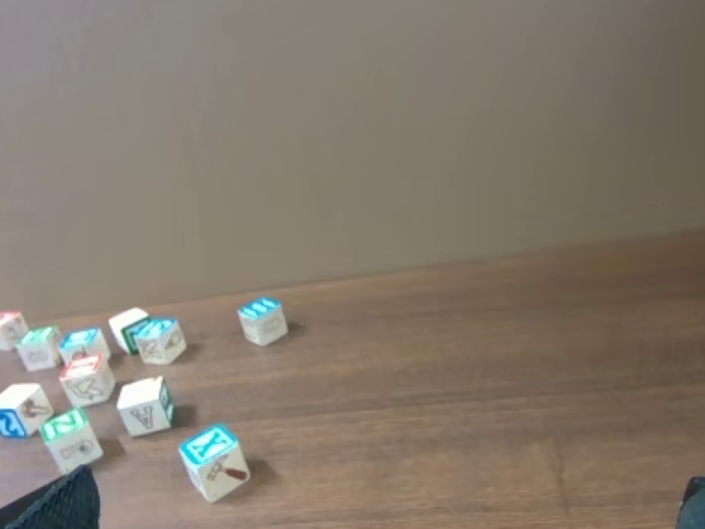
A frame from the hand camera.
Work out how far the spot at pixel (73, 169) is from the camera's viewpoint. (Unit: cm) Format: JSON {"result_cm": 62.7}
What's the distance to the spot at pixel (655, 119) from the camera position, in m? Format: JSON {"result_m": 0.553}
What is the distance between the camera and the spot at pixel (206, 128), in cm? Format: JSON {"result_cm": 59.8}
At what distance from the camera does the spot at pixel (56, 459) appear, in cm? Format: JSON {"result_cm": 42.7}
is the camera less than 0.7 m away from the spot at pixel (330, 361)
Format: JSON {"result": true}
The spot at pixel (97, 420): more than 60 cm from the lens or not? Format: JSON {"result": false}
